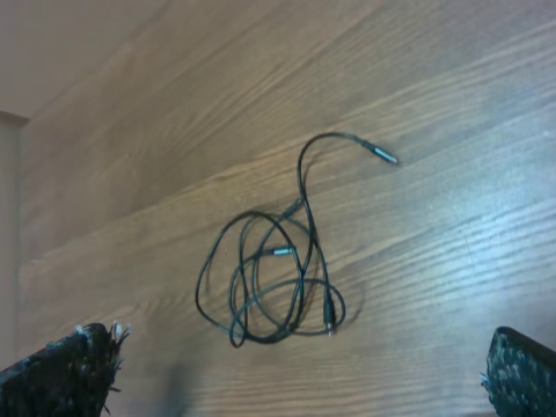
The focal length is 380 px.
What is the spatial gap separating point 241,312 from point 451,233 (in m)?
0.299

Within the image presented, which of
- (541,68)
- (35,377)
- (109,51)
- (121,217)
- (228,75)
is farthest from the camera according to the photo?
(109,51)

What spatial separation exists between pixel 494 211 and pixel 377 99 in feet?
0.613

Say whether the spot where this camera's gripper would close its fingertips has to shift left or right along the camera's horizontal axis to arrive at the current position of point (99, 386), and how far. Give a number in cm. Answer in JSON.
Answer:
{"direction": "left", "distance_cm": 4.7}

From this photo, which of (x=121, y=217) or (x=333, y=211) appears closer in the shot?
(x=333, y=211)

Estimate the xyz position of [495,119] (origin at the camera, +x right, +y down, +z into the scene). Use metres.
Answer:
(0.220, -0.090, 0.362)

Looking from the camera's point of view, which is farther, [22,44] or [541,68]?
[22,44]

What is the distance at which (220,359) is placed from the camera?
543 millimetres

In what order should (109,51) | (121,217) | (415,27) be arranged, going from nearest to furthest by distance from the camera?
1. (415,27)
2. (121,217)
3. (109,51)

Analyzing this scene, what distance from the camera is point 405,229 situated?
1.326ft

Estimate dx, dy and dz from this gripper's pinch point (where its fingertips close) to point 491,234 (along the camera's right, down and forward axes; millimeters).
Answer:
(203, -9, 258)

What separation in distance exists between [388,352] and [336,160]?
0.761 ft

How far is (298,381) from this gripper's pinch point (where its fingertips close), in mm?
411

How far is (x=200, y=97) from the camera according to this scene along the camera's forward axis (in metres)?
0.635

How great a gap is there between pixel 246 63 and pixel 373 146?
266 mm

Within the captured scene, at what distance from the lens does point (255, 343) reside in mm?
510

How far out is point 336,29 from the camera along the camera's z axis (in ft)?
1.606

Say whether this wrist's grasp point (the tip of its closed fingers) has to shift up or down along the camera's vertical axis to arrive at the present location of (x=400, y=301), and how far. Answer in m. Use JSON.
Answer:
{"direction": "down", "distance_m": 0.067}

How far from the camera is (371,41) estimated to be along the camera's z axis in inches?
17.97

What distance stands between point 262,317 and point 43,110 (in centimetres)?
85.4

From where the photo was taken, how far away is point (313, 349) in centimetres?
45.7

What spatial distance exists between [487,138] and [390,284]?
0.183 metres

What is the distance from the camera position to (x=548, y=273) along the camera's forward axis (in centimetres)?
32.1

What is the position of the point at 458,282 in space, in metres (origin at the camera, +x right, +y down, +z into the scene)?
(0.182, 0.074, 0.366)

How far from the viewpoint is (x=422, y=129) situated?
40.6 centimetres

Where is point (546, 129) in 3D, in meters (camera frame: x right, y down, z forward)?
(0.254, -0.075, 0.333)

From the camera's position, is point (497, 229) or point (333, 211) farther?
point (333, 211)
